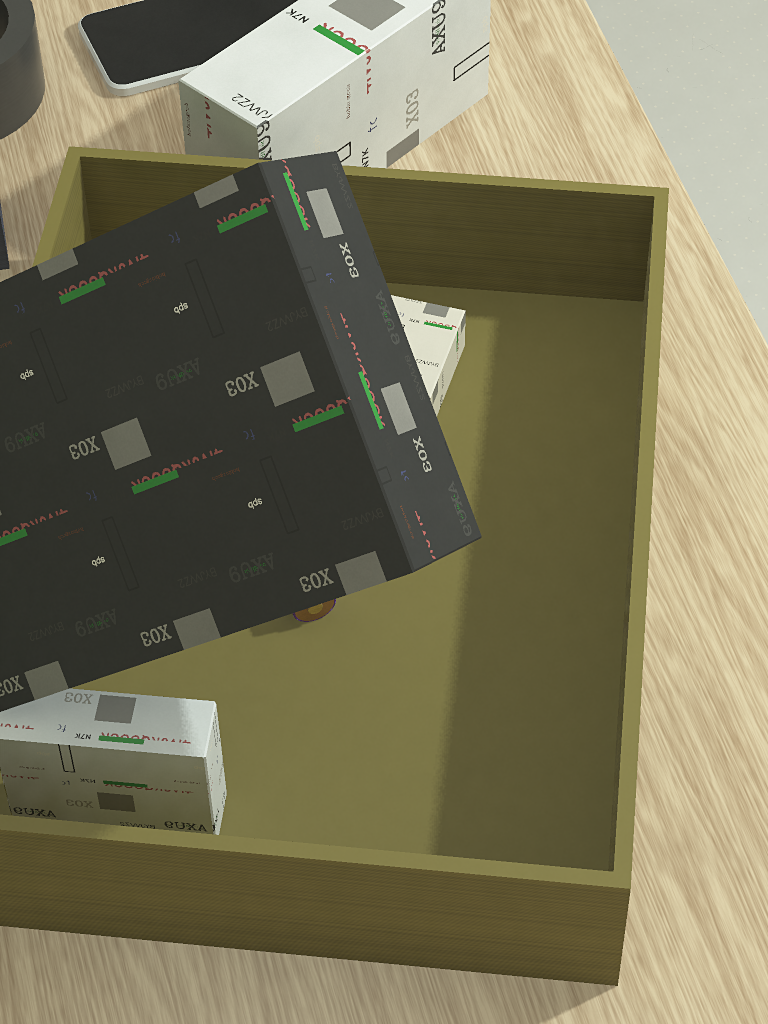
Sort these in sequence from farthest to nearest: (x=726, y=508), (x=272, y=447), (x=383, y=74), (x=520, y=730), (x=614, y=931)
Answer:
1. (x=383, y=74)
2. (x=726, y=508)
3. (x=520, y=730)
4. (x=614, y=931)
5. (x=272, y=447)

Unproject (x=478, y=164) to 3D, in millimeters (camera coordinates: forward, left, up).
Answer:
(1276, -51, 189)

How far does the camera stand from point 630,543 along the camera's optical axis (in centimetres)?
105.9

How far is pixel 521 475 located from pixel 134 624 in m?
0.278

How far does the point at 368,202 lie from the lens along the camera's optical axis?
3.845ft

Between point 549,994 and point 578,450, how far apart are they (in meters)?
0.294

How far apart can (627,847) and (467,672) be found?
0.166 meters

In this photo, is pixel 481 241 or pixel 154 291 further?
pixel 481 241

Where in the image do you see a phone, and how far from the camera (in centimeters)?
(166, 38), 133.7 centimeters

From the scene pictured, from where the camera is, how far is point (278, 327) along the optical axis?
0.852 metres

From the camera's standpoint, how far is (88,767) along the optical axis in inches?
37.60

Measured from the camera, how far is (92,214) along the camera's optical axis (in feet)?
3.937

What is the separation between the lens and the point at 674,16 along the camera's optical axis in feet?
8.091

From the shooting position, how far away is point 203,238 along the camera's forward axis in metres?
0.859

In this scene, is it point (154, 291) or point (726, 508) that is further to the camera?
point (726, 508)

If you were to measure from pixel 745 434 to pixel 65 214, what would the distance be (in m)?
0.350

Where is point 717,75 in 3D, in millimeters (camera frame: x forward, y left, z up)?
(2403, -342, 447)

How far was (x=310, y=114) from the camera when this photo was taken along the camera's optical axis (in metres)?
1.192
